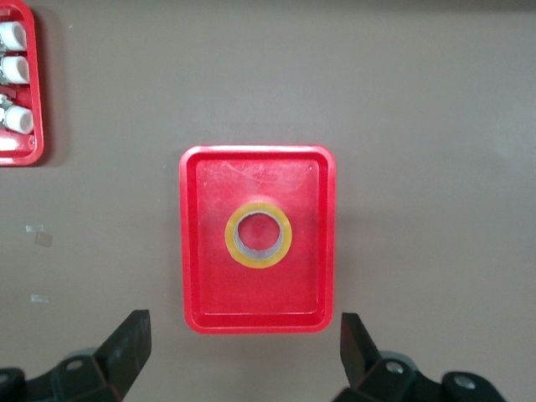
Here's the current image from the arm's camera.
<question>At what distance from the camera does the tape located at (249, 257) appear? Measure in inches.</question>
<answer>By my estimate, the tape located at (249, 257) is 21.3 inches from the camera.</answer>
<question>Not the length, the width: how wide is the tape located at (249, 257)? Measure in inches.</question>
<answer>Side to side, the width of the tape located at (249, 257) is about 4.4 inches.</answer>
<question>Planning a pinch grasp: is the red tray located at (257, 272) narrower than the 20 inches finger gap?</question>
<answer>yes</answer>
